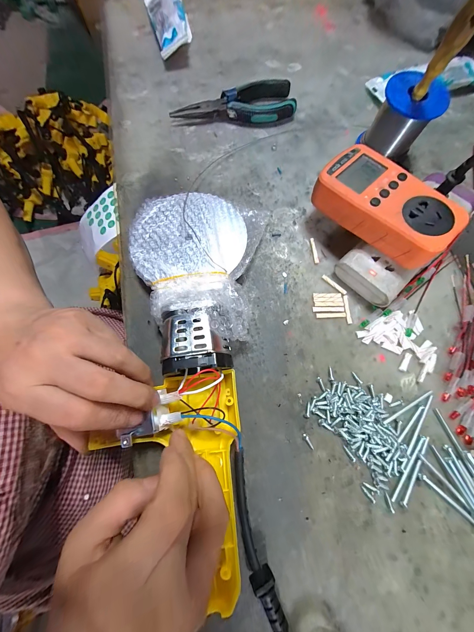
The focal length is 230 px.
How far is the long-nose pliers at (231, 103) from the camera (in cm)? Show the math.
Opposite edges: (169, 116), (295, 98)
Actual span across the line of sight ~ 16.3 cm
Span in the image = sqrt((295 - 169)**2 + (116 - 98)**2) = 127 px
Distance = focal length * actual span / span in the image = 230 * 16.3 / 127 = 29.5 cm
